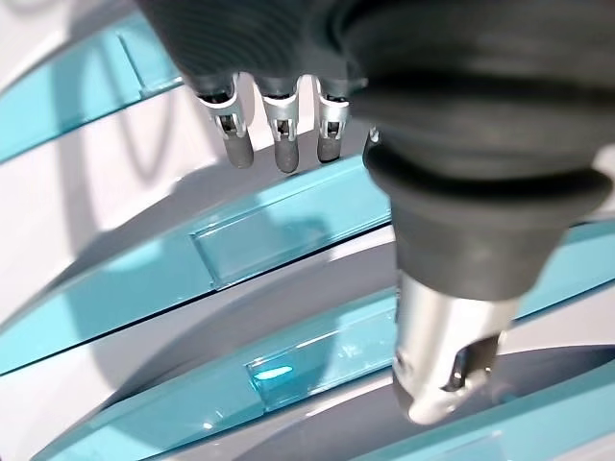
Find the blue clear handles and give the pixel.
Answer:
(264, 246)

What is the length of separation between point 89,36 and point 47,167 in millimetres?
57

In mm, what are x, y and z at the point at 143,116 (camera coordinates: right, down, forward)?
(-69, -59, 130)

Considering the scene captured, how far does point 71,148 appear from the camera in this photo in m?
0.131

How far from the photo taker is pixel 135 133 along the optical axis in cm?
13.0

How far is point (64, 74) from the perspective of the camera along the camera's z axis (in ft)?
0.413

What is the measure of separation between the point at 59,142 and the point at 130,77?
1.67 inches

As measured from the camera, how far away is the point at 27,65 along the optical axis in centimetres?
12.3

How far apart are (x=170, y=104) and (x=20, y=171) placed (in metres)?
0.072

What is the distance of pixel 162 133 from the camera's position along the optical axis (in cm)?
12.9

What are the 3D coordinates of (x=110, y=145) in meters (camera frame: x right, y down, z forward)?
(-0.084, -0.047, 0.130)

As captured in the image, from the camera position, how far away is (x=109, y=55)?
0.125 m

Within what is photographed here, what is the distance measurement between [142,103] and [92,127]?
2.5cm

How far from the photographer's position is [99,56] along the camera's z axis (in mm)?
125

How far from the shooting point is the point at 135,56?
12.5 centimetres
